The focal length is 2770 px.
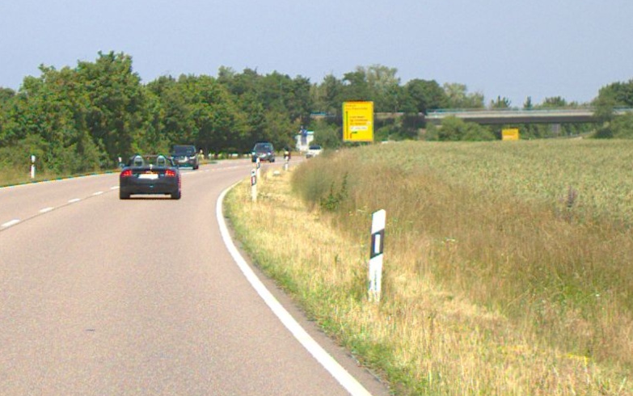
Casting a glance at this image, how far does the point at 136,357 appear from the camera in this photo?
19637 mm

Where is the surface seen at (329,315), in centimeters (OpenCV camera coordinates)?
(11, 103, 2448)

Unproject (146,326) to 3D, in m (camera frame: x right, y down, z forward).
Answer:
(-1.42, 1.06, 23.09)

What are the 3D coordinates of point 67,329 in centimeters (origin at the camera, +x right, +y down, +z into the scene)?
(-202, 106, 2244)

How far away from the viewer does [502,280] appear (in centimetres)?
3237

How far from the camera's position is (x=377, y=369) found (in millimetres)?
19017

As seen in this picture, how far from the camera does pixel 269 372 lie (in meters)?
18.6

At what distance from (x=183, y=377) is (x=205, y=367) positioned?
40.8 inches

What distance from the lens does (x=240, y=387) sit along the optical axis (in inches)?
688

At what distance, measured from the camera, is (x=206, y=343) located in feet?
69.5

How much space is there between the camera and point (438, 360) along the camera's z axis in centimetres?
1885

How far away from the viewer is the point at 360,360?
19.5 meters

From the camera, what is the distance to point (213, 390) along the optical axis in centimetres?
1714
